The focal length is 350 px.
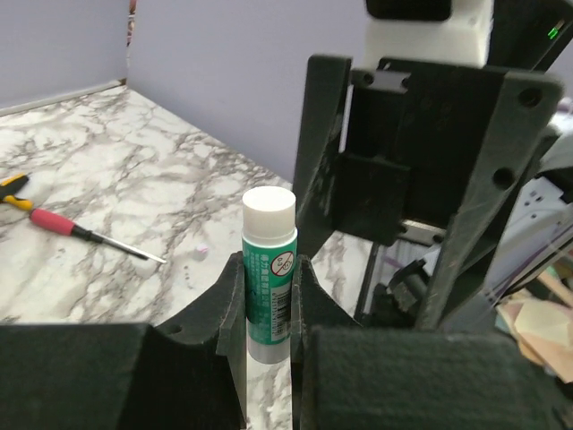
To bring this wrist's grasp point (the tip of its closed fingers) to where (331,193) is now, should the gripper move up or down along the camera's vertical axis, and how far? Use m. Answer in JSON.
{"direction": "up", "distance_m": 0.034}

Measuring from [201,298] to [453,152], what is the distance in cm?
13.9

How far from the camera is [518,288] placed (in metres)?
0.77

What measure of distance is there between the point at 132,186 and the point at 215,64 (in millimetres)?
360

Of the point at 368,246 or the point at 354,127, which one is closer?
the point at 354,127

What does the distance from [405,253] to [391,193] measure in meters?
0.63

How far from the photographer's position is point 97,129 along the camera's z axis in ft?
2.26

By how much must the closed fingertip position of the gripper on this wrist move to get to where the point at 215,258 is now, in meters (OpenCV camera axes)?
(-0.114, 0.045, 0.424)

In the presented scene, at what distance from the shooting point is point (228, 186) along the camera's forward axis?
728mm

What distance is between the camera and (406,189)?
18.8 cm

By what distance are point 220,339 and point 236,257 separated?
7.1cm

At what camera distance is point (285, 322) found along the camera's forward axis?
0.13 metres

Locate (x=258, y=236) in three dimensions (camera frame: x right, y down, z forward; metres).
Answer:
(-0.010, 0.006, 0.114)

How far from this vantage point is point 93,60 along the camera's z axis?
0.77m

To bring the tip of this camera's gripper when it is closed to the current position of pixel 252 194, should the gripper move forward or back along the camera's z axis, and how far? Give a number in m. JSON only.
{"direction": "back", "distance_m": 0.032}

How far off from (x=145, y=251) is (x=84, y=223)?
3.86 inches

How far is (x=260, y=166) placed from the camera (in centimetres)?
83.6

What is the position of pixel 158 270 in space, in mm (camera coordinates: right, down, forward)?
(-192, 75, 511)

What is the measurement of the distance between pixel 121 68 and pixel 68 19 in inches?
7.78

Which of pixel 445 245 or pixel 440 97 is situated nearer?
pixel 445 245

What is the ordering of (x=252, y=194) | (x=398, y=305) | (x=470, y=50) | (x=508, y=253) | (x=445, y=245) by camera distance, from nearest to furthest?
(x=252, y=194)
(x=445, y=245)
(x=470, y=50)
(x=398, y=305)
(x=508, y=253)

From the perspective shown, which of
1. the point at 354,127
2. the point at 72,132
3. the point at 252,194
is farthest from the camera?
the point at 72,132

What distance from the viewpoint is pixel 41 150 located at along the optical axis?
590mm

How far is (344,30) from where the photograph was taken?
2.186 feet

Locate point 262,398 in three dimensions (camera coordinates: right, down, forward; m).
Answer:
(-0.034, 0.225, 0.439)

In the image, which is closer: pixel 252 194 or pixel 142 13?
pixel 252 194

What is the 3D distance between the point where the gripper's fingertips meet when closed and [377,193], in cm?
8.0
